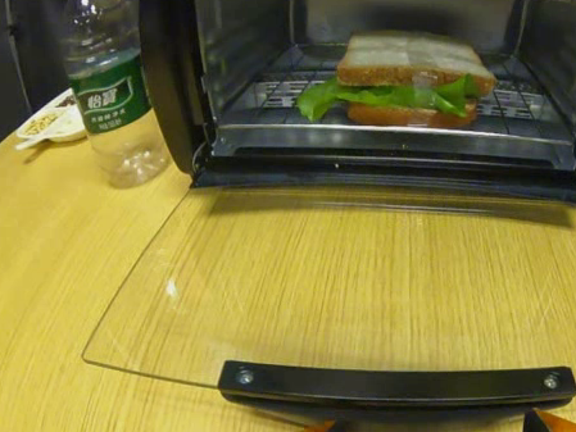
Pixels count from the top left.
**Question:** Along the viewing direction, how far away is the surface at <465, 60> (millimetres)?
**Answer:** approx. 223 mm

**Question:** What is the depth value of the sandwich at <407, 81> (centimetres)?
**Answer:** approx. 21.8 cm

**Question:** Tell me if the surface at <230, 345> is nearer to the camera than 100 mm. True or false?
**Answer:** false

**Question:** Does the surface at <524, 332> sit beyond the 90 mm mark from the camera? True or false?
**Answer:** true

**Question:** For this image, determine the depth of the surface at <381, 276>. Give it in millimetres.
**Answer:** approx. 221 mm

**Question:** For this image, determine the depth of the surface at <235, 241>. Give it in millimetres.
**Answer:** approx. 265 mm

